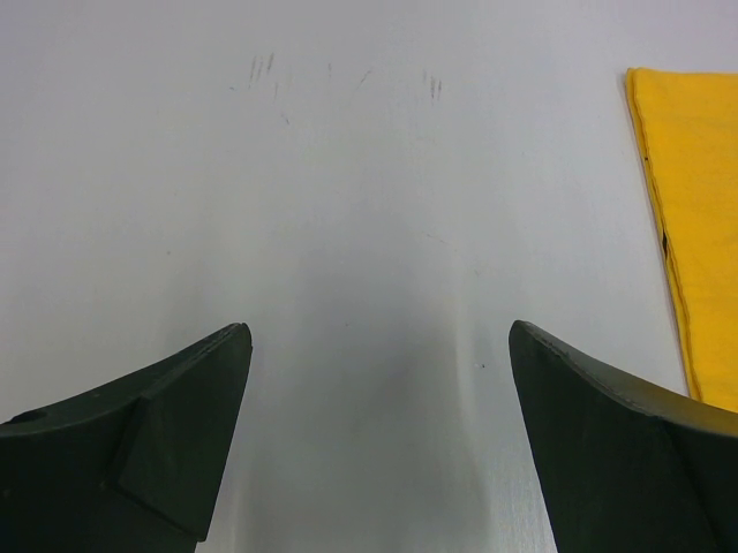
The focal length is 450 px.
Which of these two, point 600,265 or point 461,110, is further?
point 461,110

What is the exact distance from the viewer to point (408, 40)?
0.810ft

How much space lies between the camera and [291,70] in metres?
0.237

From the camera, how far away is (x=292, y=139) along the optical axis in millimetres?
220

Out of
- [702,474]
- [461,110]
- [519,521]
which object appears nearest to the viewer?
[702,474]

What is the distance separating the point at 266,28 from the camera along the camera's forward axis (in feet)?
0.819

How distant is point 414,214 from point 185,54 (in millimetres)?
156

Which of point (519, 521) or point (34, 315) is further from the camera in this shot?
point (34, 315)

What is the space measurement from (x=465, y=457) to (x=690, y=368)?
9.9 centimetres

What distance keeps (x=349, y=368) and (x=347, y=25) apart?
0.191 metres

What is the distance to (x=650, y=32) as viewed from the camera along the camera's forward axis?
252 mm

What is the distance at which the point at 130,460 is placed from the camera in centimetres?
8.0

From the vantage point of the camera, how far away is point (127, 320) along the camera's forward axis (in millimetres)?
185

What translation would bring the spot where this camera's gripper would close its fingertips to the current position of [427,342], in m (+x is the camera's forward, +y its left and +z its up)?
(0.034, -0.020, -0.007)

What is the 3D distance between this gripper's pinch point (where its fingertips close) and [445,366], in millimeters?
44

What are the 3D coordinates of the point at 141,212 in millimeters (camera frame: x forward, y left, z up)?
(204, 107, 30)

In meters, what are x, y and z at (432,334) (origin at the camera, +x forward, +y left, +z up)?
(0.185, -0.024, -0.023)

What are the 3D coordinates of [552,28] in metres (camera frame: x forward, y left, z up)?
(0.253, -0.101, 0.141)

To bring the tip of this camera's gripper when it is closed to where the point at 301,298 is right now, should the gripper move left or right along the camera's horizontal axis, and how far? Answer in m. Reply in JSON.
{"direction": "left", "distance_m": 0.032}

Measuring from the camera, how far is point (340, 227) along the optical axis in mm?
202

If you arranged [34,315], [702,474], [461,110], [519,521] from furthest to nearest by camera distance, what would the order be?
[461,110]
[34,315]
[519,521]
[702,474]

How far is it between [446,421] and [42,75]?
26.8 centimetres

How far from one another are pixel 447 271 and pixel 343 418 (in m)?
0.075

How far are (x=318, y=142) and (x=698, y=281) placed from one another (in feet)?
0.599

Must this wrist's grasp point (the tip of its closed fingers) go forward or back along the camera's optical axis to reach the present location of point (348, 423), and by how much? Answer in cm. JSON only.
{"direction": "forward", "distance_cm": 2.2}

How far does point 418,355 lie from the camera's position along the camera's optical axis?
0.595 ft

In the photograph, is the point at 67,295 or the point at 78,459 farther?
the point at 67,295
